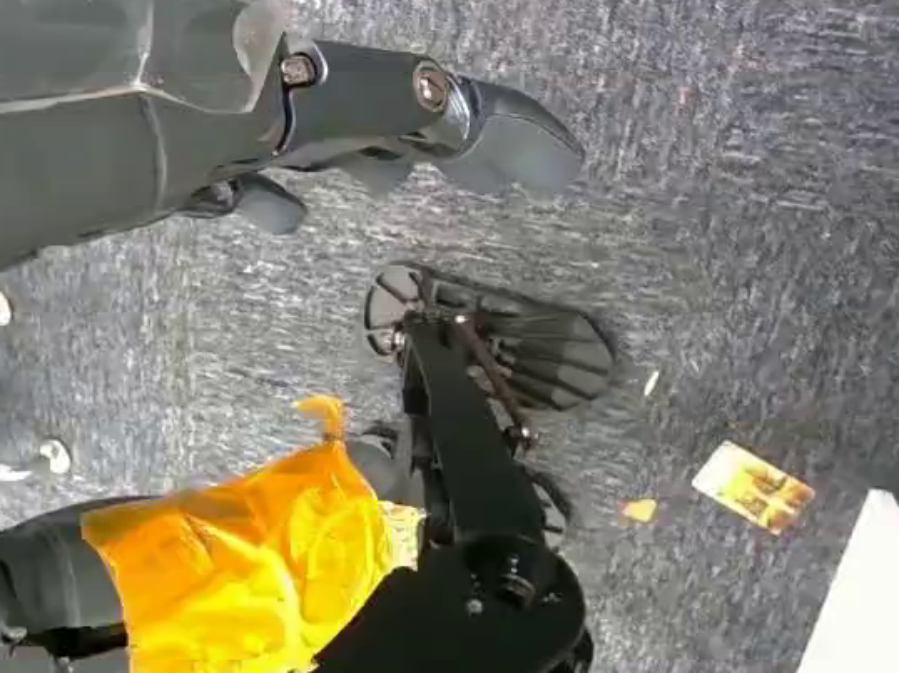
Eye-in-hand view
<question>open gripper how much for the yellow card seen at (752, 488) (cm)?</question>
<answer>Approximately 5.5 centimeters.</answer>
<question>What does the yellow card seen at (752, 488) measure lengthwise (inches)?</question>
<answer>It's about 3.5 inches long.</answer>
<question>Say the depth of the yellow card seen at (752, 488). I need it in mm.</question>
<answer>The depth is 630 millimeters.</answer>
